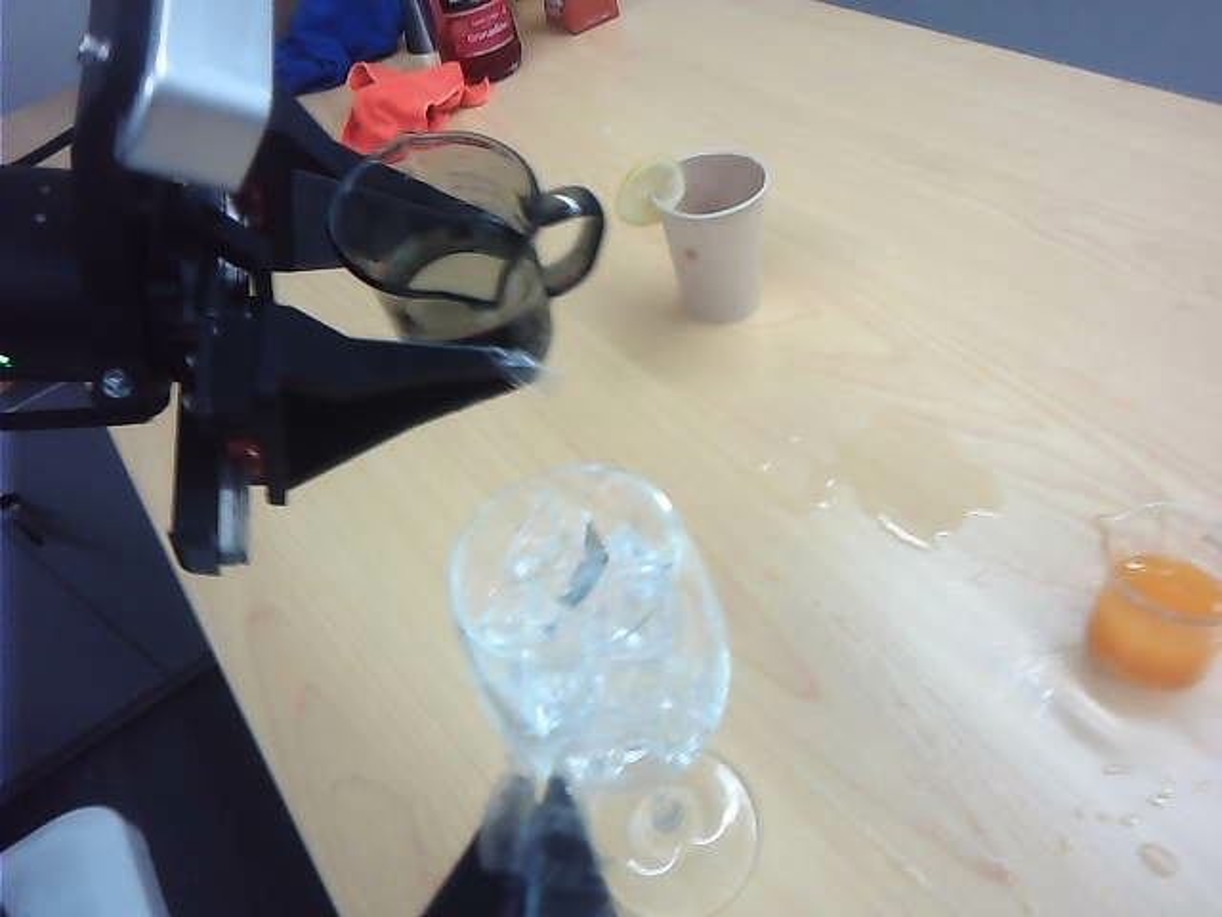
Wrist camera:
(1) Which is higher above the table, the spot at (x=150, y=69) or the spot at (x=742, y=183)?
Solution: The spot at (x=150, y=69) is higher.
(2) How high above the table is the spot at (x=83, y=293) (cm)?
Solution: Its height is 27.6 centimetres.
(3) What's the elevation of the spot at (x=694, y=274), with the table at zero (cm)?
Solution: It's 4.3 centimetres up.
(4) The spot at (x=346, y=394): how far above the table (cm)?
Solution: It's 23.8 centimetres up.
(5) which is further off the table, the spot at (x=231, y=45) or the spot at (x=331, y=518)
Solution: It's the spot at (x=231, y=45).
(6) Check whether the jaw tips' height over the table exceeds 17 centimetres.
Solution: yes
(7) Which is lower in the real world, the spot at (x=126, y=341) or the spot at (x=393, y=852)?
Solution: It's the spot at (x=393, y=852).
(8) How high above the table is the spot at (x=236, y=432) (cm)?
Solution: It's 24.5 centimetres up.
